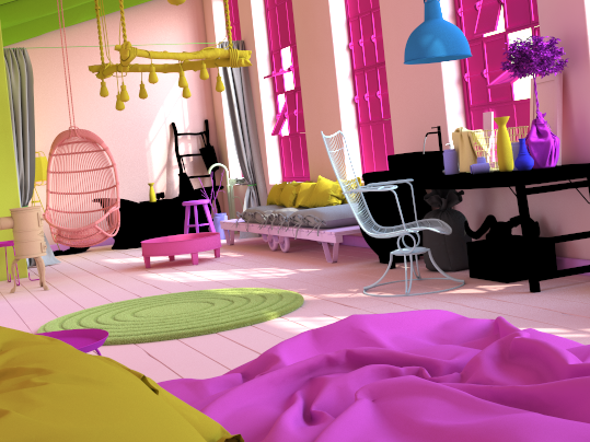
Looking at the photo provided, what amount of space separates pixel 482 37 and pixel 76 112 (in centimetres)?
790

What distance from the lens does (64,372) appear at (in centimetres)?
171

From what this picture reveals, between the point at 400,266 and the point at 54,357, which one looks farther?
the point at 400,266

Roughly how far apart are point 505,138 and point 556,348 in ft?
13.7

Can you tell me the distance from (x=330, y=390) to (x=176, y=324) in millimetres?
3725

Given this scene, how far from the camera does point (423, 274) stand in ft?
26.1

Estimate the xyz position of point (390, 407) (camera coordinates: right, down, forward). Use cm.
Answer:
(25, 50, 261)

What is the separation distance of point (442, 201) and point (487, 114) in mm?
963

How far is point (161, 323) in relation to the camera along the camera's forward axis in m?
6.55

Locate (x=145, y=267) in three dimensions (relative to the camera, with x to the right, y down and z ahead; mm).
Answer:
(-1651, 508, 10824)

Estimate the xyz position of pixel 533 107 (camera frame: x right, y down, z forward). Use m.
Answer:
(1.80, -0.86, 7.25)

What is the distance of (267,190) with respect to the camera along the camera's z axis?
1331cm

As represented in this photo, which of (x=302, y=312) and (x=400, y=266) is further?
(x=400, y=266)

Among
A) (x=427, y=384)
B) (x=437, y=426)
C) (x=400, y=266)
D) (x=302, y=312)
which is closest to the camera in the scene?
(x=437, y=426)

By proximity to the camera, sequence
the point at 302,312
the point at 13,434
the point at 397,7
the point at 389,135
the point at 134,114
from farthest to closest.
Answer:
the point at 134,114, the point at 389,135, the point at 397,7, the point at 302,312, the point at 13,434

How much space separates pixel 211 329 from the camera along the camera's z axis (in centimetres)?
627

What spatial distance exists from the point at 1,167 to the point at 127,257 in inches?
80.7

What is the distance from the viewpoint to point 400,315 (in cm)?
356

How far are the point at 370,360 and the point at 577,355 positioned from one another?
2.08 feet

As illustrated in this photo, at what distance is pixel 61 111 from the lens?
567 inches

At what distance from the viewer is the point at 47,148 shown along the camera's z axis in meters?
14.3

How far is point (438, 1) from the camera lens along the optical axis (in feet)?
23.9

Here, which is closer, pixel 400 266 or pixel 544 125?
pixel 544 125
